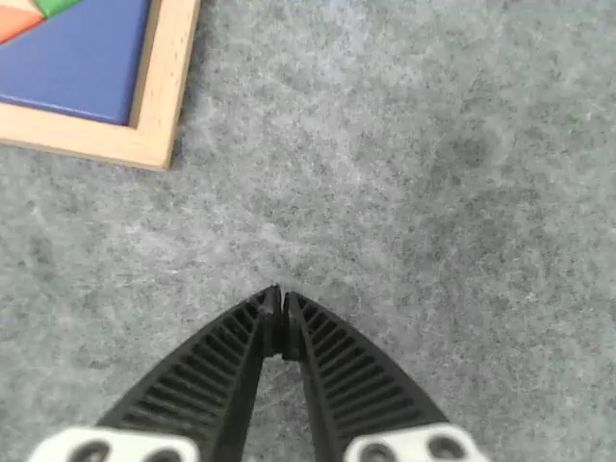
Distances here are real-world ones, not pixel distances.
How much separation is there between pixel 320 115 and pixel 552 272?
0.10 metres

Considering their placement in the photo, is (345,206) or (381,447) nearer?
(381,447)

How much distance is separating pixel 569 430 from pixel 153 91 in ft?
0.56

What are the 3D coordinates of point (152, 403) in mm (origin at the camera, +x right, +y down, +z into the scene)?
(-29, 34, 84)

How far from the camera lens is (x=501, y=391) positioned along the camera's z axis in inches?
5.67

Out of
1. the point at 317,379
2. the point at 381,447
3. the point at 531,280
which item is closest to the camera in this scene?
the point at 381,447

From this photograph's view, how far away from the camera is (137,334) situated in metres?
0.13

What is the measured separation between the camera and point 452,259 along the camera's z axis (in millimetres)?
144

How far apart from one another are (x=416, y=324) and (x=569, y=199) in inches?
2.76

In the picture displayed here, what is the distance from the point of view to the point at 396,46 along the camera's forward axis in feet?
0.48

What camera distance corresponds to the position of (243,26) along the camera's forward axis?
139mm

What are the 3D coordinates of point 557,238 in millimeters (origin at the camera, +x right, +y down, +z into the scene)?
(87, 4, 151)

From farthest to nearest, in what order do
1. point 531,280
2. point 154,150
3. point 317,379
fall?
1. point 531,280
2. point 154,150
3. point 317,379

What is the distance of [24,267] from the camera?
0.411 feet

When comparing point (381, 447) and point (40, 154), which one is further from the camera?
point (40, 154)

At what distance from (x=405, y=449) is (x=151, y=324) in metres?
0.08

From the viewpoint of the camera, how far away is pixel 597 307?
0.15m

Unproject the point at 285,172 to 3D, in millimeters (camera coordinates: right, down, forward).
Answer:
(-6, -17, 138)

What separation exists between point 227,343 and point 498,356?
9.2cm

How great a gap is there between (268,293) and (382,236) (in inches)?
1.66

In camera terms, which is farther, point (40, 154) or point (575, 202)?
point (575, 202)

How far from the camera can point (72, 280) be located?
5.00 inches

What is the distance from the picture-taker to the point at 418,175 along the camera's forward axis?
0.474ft
